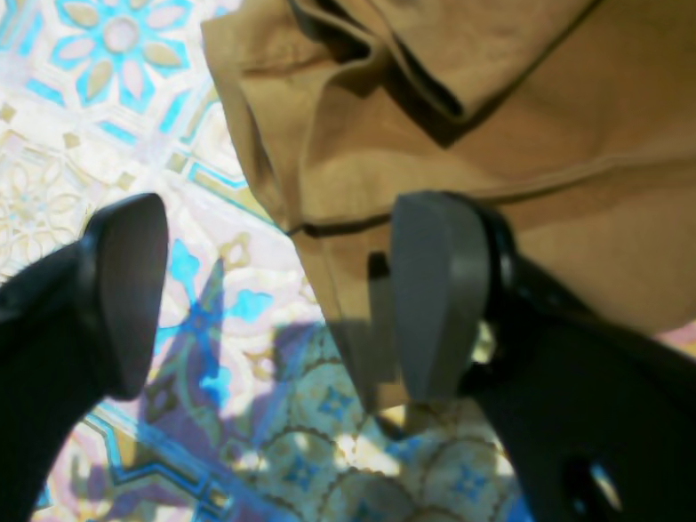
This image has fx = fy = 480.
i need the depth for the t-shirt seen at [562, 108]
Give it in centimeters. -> around 18.9 centimeters
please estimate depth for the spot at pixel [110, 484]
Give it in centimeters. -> around 18.1 centimeters
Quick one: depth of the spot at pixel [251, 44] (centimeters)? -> around 17.4 centimeters
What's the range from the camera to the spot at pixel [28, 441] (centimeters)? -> around 6.6 centimeters
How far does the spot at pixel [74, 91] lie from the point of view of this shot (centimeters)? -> around 20.0 centimeters
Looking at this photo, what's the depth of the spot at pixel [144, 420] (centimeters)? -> around 18.4 centimeters
